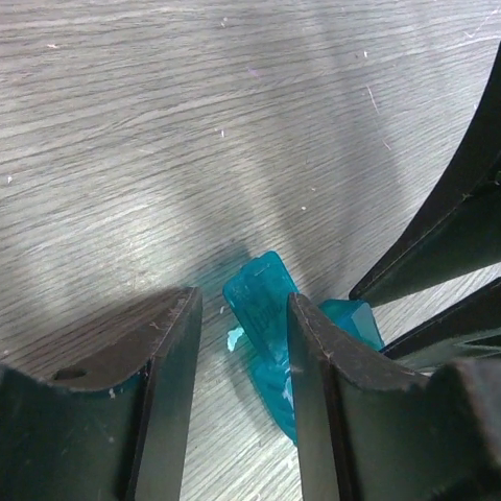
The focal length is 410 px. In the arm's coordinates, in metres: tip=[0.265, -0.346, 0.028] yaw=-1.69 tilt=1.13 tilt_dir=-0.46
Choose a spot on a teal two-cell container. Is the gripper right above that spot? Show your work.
Teal two-cell container: pixel (258, 292)
Spot straight below the gripper: (241, 298)
Error right in the image ~ 0.003 m
Error up in the image ~ 0.002 m
Image right, in the arm's axes = (cos(yaw), sin(yaw)) = (cos(-1.69), sin(-1.69)) = (-0.119, -0.993)
Image up, in the arm's axes = (-sin(yaw), cos(yaw)) = (0.993, -0.119)
Move = error right * image right + error up * image up = 0.003 * (-0.119, -0.993) + 0.002 * (0.993, -0.119) = (0.002, -0.003) m
New position = tip + move = (0.265, -0.346) + (0.002, -0.003) = (0.267, -0.349) m
Distance to move = sqrt(0.002**2 + (-0.003)**2) = 0.004 m
Lined up (within 0.02 m)? 0.004 < 0.02, so yes
